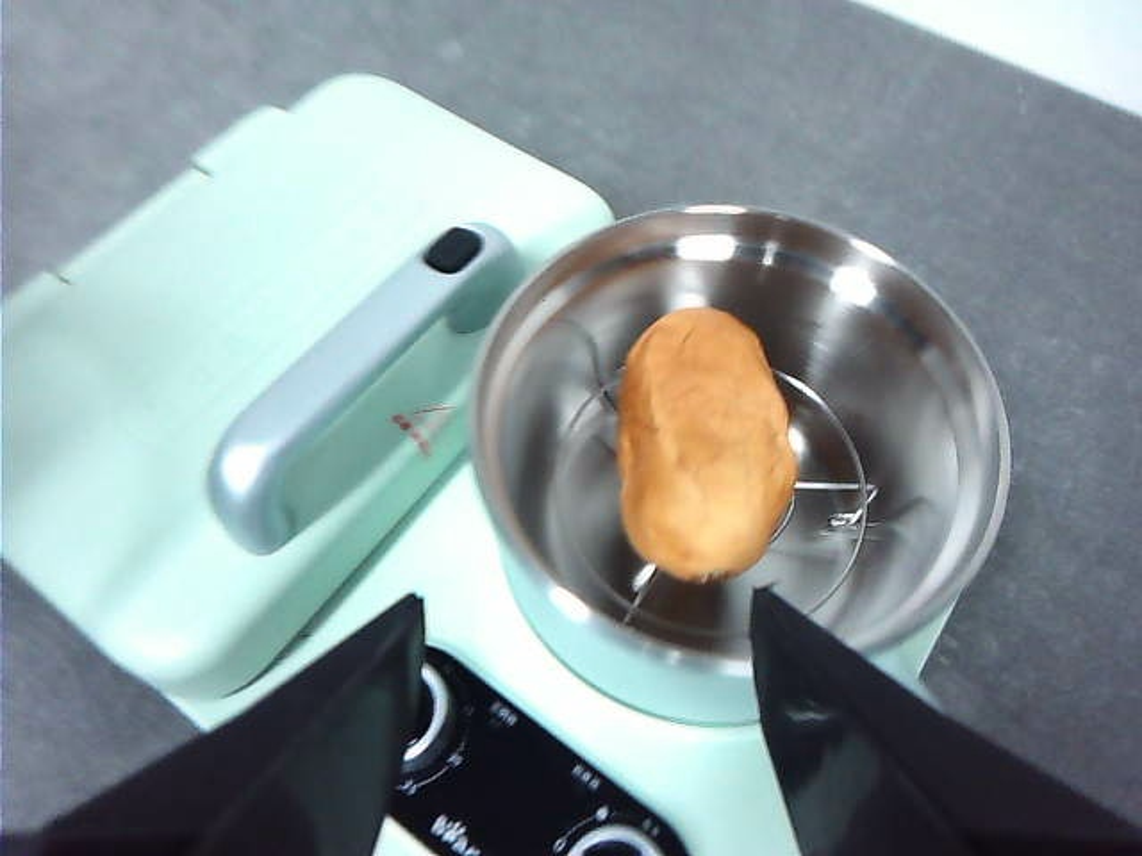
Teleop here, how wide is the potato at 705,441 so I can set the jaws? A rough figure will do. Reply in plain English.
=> Maybe 6 centimetres.
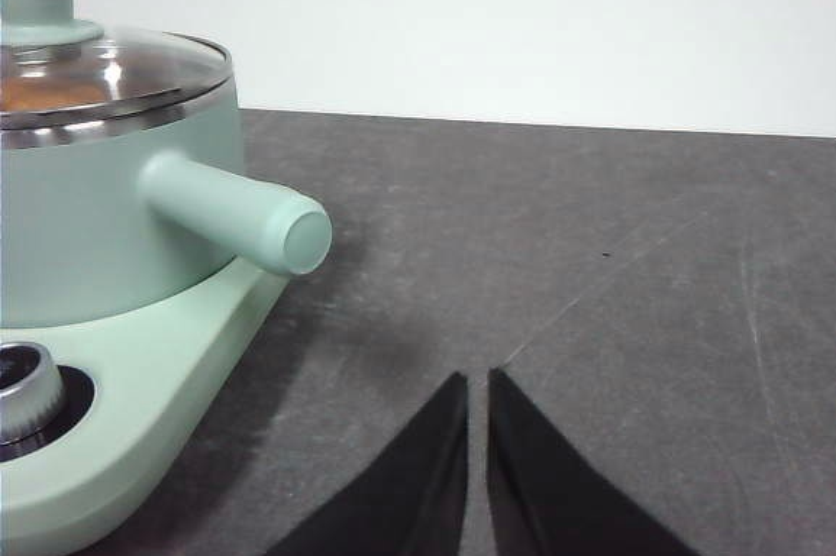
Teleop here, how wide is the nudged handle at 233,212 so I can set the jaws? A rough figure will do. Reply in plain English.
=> Maybe 3 centimetres.
